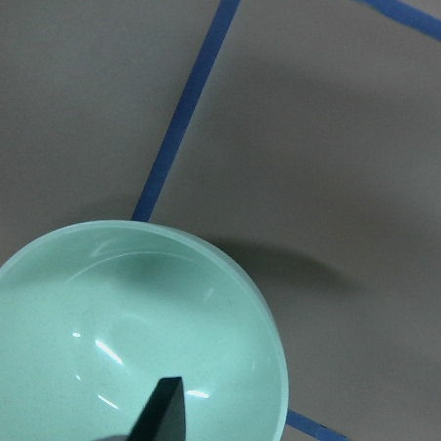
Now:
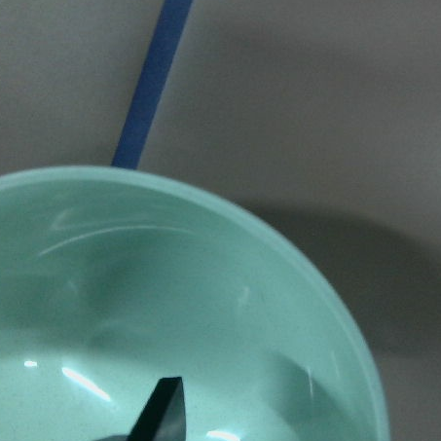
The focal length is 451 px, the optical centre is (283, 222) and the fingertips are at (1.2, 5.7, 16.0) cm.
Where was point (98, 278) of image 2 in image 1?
[121, 284]
